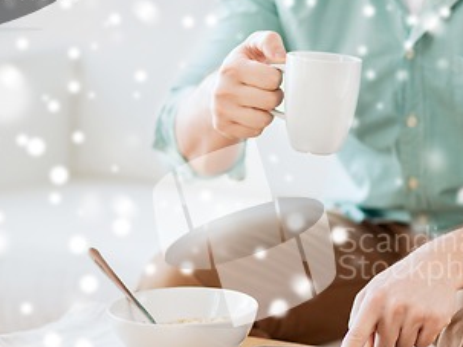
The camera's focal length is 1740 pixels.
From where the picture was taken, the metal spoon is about 1.81 m away.
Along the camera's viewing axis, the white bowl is 1.75 m out.
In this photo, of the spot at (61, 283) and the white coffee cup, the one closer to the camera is the white coffee cup.
